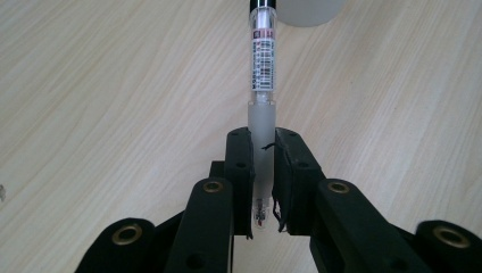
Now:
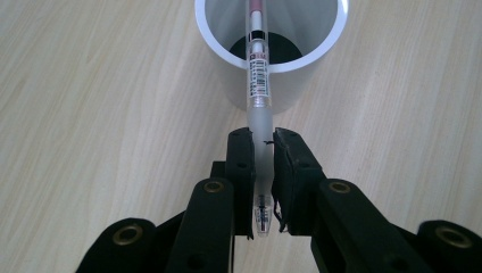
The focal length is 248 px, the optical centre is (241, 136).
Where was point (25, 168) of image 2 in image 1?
[81, 41]
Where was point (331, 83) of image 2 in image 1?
[364, 10]
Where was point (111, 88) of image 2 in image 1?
out of view
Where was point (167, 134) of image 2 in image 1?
[208, 30]
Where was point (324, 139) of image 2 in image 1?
[351, 51]
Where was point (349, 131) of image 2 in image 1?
[377, 48]
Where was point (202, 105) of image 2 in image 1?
[244, 13]
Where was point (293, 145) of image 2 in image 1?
on the gripper
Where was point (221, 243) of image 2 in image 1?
on the gripper
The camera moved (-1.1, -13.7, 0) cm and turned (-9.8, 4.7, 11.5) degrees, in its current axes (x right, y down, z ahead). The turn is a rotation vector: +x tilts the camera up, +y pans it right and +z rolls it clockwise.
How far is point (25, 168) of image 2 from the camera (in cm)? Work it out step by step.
Same point in image 1: (81, 41)
Lens distortion: small
Without the rotation = (81, 41) rotated by (9.8, -4.7, -11.5) degrees = (13, 23)
Shift in y = 23 − 168 = -145 px
Pixels from centre = 23 − 136 = -113 px
Depth = (focal length × move down − pixels from centre × move ahead) ÷ shift = (248 × (-13.7) − (-113) × 0) ÷ (-145) = (-3397.6 − 0) ÷ (-145) = -3397.6 ÷ (-145) = 23.4 cm
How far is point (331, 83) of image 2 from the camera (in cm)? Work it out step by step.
Same point in image 1: (364, 10)
Lens distortion: small
Without the rotation = (364, 10) rotated by (9.8, -4.7, -11.5) degrees = (319, -66)
Shift in y = -66 − 83 = -149 px
Pixels from centre = -66 − 136 = -202 px
Depth = (focal length × move down − pixels from centre × move ahead) ÷ shift = (248 × (-13.7) − (-202) × 0) ÷ (-149) = (-3397.6 − 0) ÷ (-149) = -3397.6 ÷ (-149) = 22.8 cm
